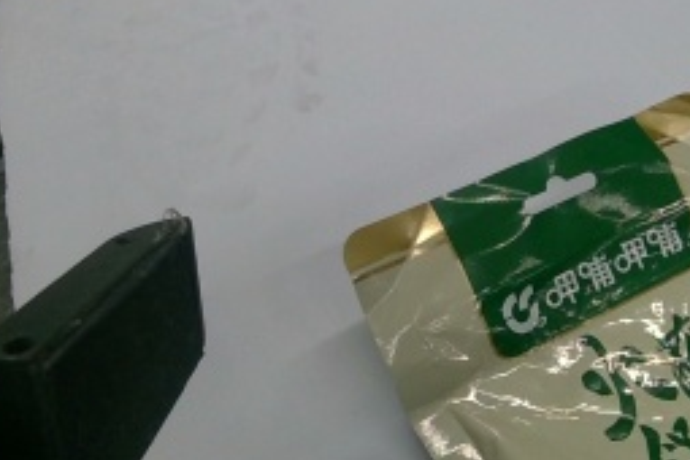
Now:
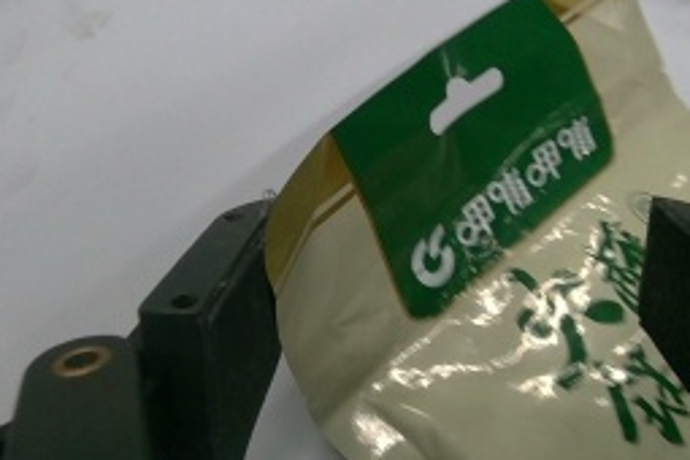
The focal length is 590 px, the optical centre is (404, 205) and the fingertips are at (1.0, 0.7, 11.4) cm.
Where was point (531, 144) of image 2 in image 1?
[621, 237]
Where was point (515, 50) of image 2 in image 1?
[610, 161]
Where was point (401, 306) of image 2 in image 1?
[490, 341]
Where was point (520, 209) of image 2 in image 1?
[604, 288]
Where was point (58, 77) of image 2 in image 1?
[281, 135]
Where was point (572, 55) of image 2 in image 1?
[664, 171]
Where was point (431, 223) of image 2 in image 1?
[522, 282]
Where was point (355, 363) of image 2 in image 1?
[442, 373]
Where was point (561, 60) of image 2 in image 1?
[653, 174]
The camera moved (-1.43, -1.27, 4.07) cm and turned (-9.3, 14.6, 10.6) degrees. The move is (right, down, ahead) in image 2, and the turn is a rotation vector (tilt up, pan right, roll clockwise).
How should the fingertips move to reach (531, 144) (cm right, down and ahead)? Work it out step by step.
Match in image 1: (621, 237)
Lens distortion: small
Without the rotation = (621, 237) rotated by (9.3, -14.6, -10.6) degrees = (457, 117)
Disparity in x = 457 - 531 = -74 px
Pixels from centre = 457 - 404 = 53 px
Depth = (focal length * move right - pixels from centre * move ahead) / disparity = (590 * (-1.43) - 53 * 4.07) / (-74) = (-843.7 - 215.71) / (-74) = -1059.41 / (-74) = 14.3 cm
Right of the camera = (x - centre x) * depth / focal length = (531 - 404) * 14.3 / 590 = 3.1 cm
Down from the camera = (y - centre y) * depth / focal length = (144 - 205) * 14.3 / 590 = -1.5 cm
Offset = (right, down, depth) - fingertips = (3.1, -1.5, 14.3) - (1.0, 0.7, 11.4) = (2.1, -2.2, 2.9) cm
If I closed now, would that point be between the fingertips? no
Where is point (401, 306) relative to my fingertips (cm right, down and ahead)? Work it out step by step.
Match in image 1: (490, 341)
Lens distortion: small
Without the rotation = (490, 341) rotated by (9.3, -14.6, -10.6) degrees = (353, 239)
Disparity in y = 239 - 306 = -67 px
Pixels from centre = 239 - 205 = 34 px
Depth = (focal length * move down - pixels from centre * move ahead) / disparity = (590 * (-1.27) - 34 * 4.07) / (-67) = (-749.3 - 138.38) / (-67) = -887.68 / (-67) = 13.2 cm
Right of the camera = (x - centre x) * depth / focal length = (401 - 404) * 13.2 / 590 = -0.1 cm
Down from the camera = (y - centre y) * depth / focal length = (306 - 205) * 13.2 / 590 = 2.3 cm
Offset = (right, down, depth) - fingertips = (-0.1, 2.3, 13.2) - (1.0, 0.7, 11.4) = (-1.1, 1.6, 1.8) cm
If I closed now, would that point be between the fingertips? no
